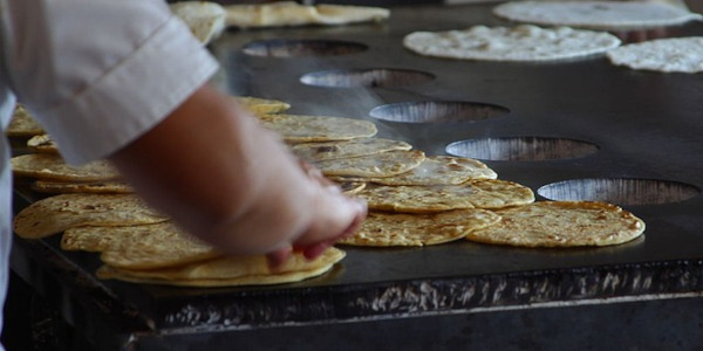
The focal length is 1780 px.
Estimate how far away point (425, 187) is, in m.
1.843
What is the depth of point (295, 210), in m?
1.319
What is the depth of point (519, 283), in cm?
155.5
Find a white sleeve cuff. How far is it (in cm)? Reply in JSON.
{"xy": [131, 96], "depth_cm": 123.8}
